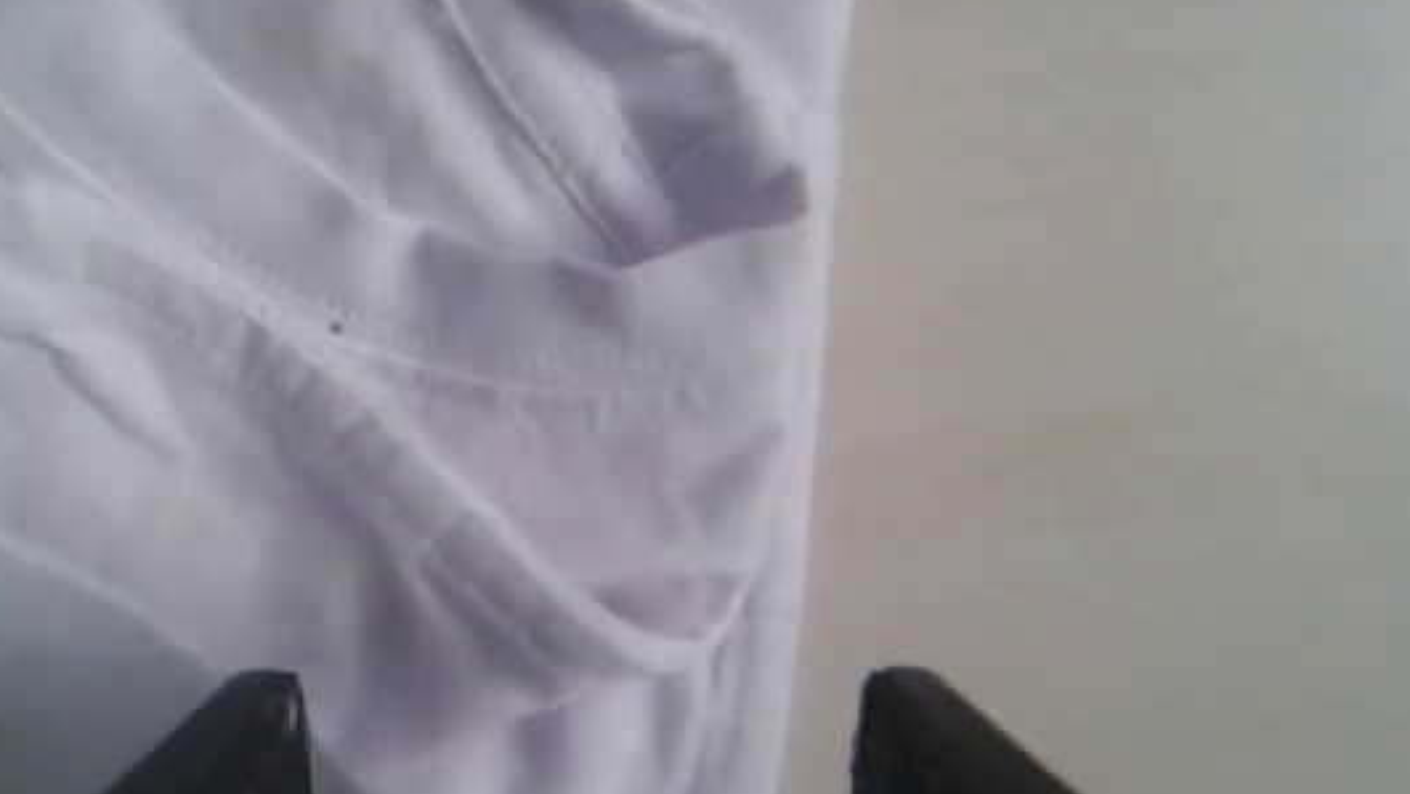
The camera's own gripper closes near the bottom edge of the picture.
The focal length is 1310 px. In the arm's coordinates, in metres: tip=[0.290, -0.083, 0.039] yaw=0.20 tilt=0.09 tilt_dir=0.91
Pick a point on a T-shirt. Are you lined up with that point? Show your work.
T-shirt: pixel (391, 399)
Where the gripper would land: (558, 567)
Error right in the picture: about -0.020 m
Error up in the picture: about 0.020 m
Picture right, in the arm's axes = (cos(yaw), sin(yaw)) = (cos(0.20), sin(0.20)) = (0.980, 0.199)
Picture up, in the arm's axes = (-sin(yaw), cos(yaw)) = (-0.199, 0.980)
Move = error right * picture right + error up * picture up = -0.020 * (0.980, 0.199) + 0.020 * (-0.199, 0.980) = (-0.024, 0.016) m
New position = tip + move = (0.290, -0.083) + (-0.024, 0.016) = (0.266, -0.067) m
Distance to move = sqrt((-0.024)^2 + 0.016^2) = 0.029 m
Lined up (within 0.02 m)? 0.029 >= 0.02, so no
